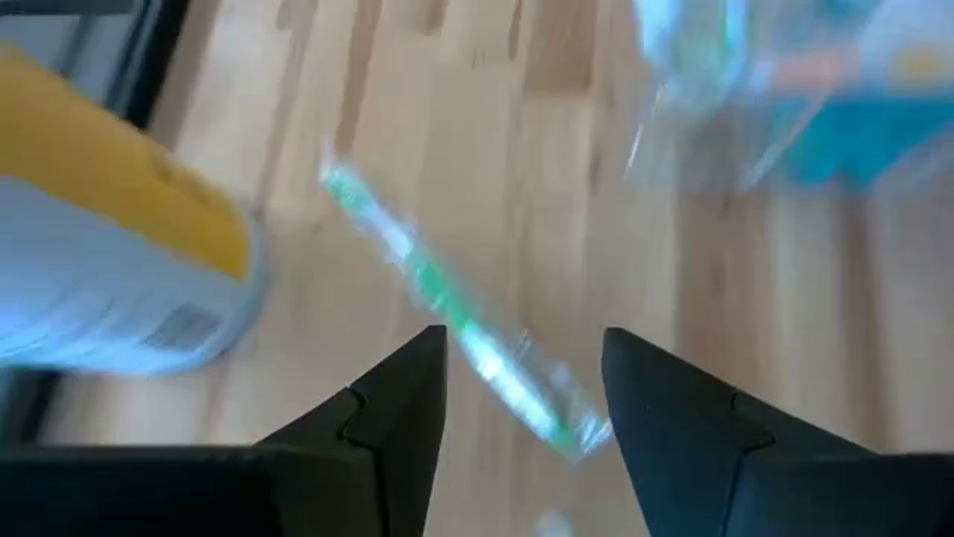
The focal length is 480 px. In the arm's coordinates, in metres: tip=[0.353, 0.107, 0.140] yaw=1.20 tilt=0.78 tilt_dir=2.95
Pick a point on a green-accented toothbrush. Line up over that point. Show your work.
Green-accented toothbrush: at (461, 337)
Going straight down, the gripper lands at: (550, 419)
Offset right in the picture ≈ -0.041 m
Offset up in the picture ≈ 0.039 m
Picture right, in the arm's axes = (cos(yaw), sin(yaw)) = (cos(1.20), sin(1.20)) = (0.362, 0.932)
Picture up, in the arm's axes = (-sin(yaw), cos(yaw)) = (-0.932, 0.362)
Move = offset right × picture right + offset up × picture up = -0.041 × (0.362, 0.932) + 0.039 × (-0.932, 0.362) = (-0.051, -0.024) m
Goal = tip + move = (0.353, 0.107) + (-0.051, -0.024) = (0.302, 0.083) m
Distance to move = √((-0.051)² + (-0.024)²) = 0.056 m
Lined up before the move (within 0.02 m)? 0.056 ≥ 0.02, so no
